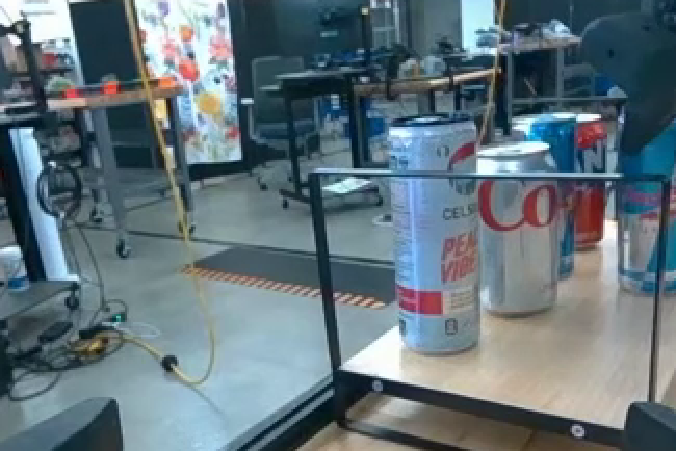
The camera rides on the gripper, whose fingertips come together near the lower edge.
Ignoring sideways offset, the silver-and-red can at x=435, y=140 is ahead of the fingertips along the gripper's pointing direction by 14 in.
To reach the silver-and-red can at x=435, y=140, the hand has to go right.
